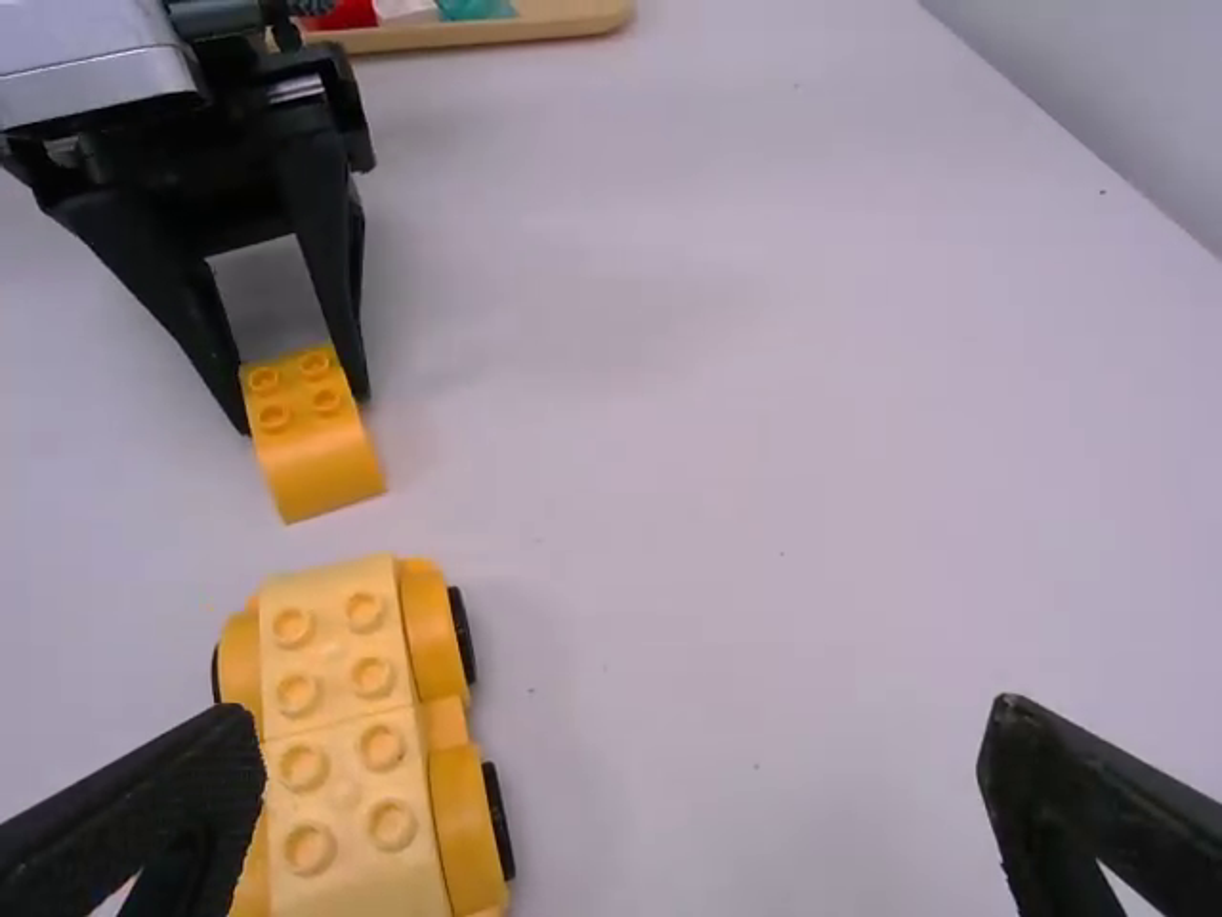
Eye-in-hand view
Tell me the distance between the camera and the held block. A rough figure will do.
23 cm.
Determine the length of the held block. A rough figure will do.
5 cm.
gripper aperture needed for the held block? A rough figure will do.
3 cm.
